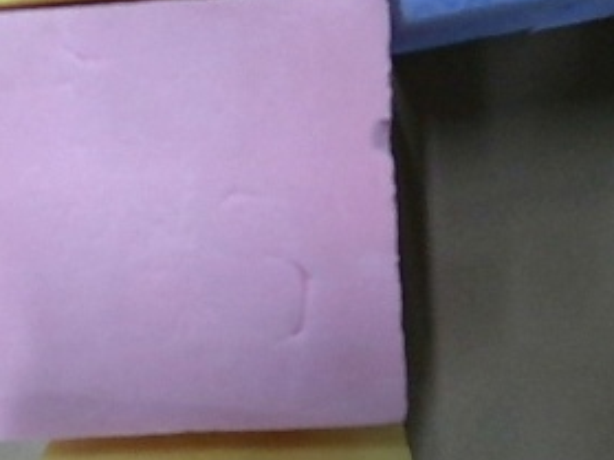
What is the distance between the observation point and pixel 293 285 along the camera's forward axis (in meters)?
0.12

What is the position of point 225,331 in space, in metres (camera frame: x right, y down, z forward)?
(-0.011, 0.014, 0.117)

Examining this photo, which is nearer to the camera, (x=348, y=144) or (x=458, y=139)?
(x=348, y=144)

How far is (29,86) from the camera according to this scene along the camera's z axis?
0.371 ft

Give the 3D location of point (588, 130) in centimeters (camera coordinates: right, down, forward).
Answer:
(5.5, -1.9, 17.2)

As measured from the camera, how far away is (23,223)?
0.379ft

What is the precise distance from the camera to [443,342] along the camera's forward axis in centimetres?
17.8

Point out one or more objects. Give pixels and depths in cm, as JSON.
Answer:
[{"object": "pink cube", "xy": [166, 216], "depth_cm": 11.5}]

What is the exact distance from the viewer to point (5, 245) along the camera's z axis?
4.56 inches

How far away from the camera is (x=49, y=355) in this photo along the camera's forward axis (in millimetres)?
118

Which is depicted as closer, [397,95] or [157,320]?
[157,320]

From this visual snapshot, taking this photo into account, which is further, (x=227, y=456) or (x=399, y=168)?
(x=399, y=168)

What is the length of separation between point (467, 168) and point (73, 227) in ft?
0.28

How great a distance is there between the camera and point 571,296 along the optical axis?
17.6cm

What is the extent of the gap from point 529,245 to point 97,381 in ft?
0.31

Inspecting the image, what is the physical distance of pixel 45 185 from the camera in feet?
0.38

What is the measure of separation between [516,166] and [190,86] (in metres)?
0.08

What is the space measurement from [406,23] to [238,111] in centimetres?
2.4
